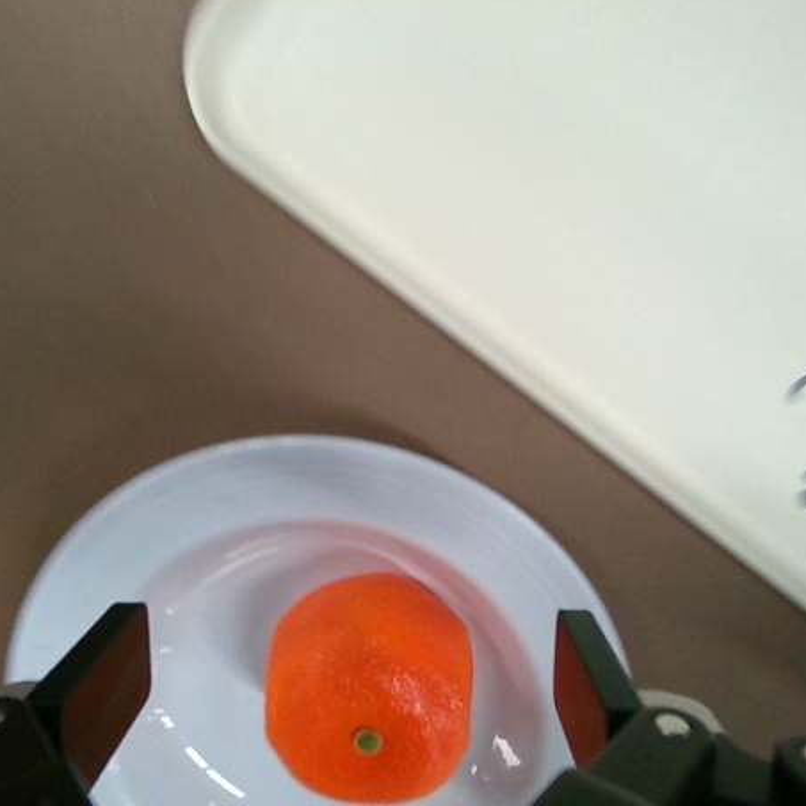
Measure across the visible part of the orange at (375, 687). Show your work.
Physical size: about 6.6 cm
Opposite edges: (265, 687), (472, 687)
Size in the image = 472 - 265 = 207 px
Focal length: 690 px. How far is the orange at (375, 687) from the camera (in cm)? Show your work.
Distance = focal length * physical size / size in the image = 690 * 6.6 / 207 = 22.0 cm
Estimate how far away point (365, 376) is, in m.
0.249
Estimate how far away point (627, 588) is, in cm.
25.7
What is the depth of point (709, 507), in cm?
24.5
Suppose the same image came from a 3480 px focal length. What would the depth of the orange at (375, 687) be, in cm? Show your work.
Distance = focal length * physical size / size in the image = 3480 * 6.6 / 207 = 111.0 cm
